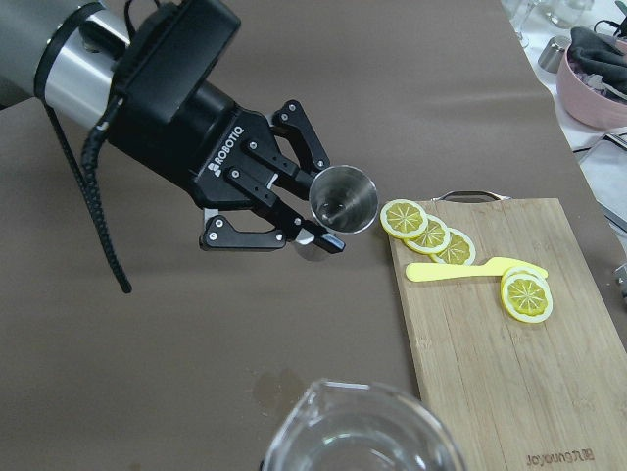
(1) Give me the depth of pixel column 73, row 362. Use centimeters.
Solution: approximately 44.9cm
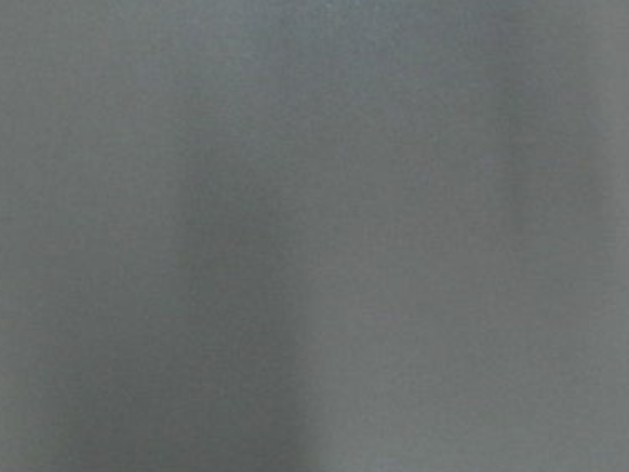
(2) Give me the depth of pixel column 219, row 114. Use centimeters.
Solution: approximately 31.2cm
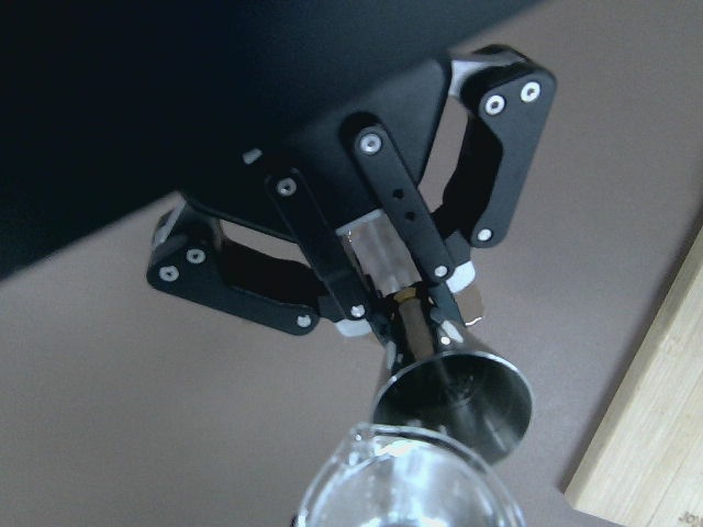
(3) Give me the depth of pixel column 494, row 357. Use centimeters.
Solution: approximately 13.2cm
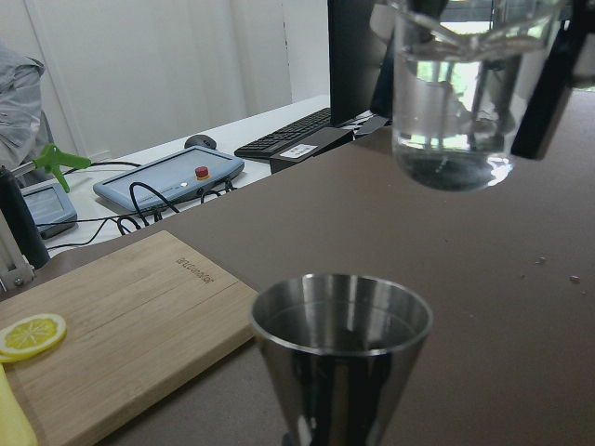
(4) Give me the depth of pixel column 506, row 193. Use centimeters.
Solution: approximately 60.6cm
